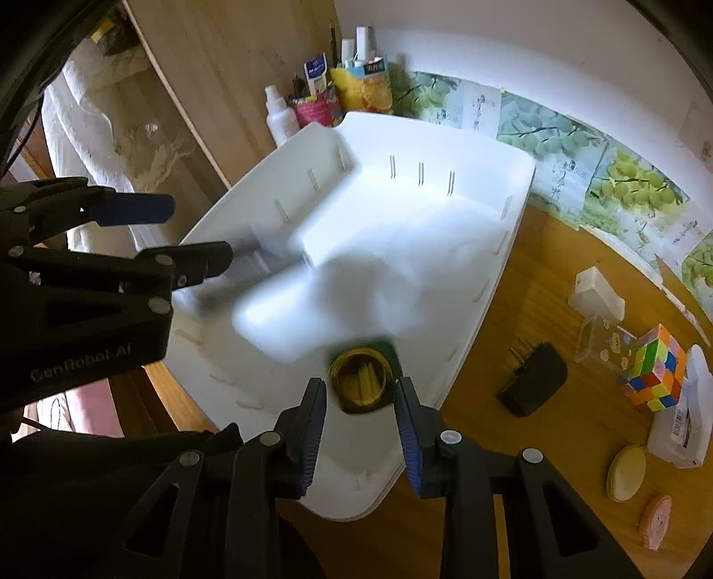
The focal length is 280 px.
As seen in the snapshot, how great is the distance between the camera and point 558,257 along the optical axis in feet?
0.75

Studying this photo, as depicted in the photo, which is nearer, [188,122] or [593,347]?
[593,347]

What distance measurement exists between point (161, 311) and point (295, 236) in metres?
0.24

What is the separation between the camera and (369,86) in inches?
11.06

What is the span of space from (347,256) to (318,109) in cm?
22.7

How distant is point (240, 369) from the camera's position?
0.23m

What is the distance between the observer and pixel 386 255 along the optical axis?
0.26m

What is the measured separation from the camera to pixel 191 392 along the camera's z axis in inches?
5.63

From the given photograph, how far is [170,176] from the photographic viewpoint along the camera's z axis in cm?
29.3

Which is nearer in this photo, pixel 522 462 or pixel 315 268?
pixel 522 462

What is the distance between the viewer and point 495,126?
0.957ft

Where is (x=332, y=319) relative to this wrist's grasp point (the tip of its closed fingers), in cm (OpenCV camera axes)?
(-2.6, -3.3, 10.9)

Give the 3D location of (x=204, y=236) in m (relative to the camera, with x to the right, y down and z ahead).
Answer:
(-0.143, -0.072, 0.216)

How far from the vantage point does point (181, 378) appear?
150 mm

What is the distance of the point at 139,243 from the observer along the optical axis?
33.3cm

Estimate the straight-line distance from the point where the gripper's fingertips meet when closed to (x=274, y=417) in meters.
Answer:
0.12

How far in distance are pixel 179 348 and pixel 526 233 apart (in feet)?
1.17

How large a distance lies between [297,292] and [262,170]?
130mm

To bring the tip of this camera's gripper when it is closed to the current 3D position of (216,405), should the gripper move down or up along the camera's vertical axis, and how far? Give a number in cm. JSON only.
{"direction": "down", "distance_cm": 2.1}

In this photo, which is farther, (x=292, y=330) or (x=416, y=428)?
(x=292, y=330)

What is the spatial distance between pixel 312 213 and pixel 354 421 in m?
0.23

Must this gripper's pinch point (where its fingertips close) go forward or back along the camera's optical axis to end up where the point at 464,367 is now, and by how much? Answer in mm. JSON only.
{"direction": "forward", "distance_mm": 73}

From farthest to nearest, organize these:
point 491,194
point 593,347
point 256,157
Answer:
point 256,157 > point 491,194 > point 593,347

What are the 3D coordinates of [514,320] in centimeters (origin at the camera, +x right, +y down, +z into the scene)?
(13.1, 0.4, 21.1)

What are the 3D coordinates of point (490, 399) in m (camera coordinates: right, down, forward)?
(0.100, 0.065, 0.188)

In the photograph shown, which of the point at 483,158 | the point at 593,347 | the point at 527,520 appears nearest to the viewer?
the point at 527,520

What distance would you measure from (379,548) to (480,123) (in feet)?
1.67
